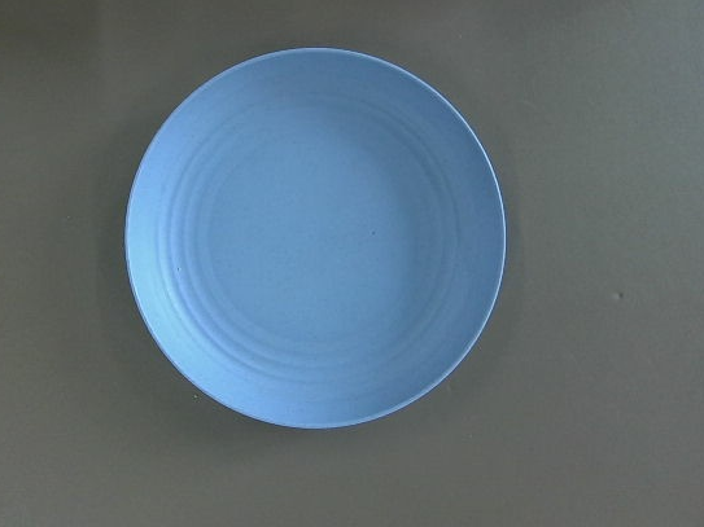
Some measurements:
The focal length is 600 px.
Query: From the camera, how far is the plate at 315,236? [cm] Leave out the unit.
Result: 38.1
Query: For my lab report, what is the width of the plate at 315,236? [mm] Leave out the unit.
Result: 228
